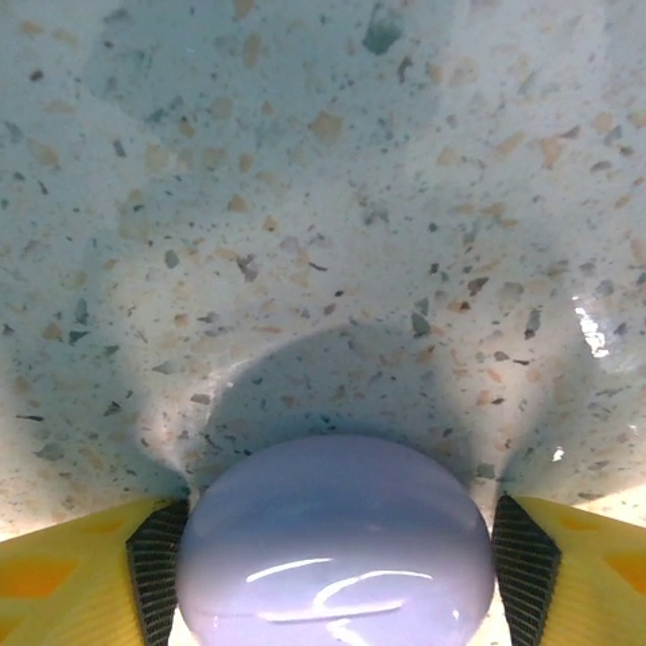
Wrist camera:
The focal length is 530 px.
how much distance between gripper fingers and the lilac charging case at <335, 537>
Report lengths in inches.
0.8 in
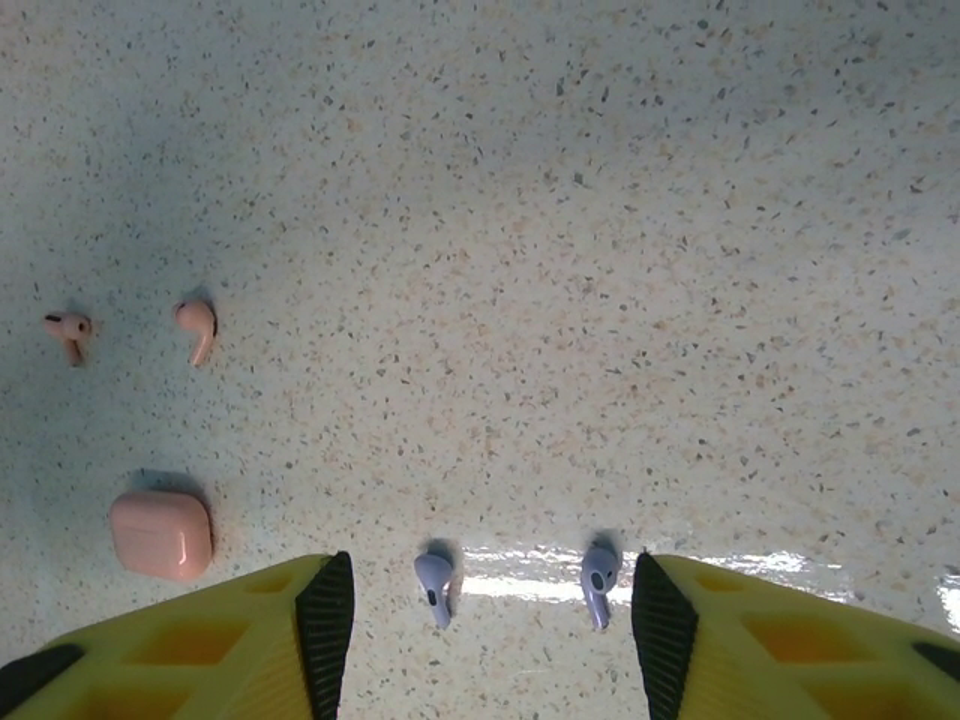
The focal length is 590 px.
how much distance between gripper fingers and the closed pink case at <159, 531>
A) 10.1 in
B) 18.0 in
A) 10.1 in
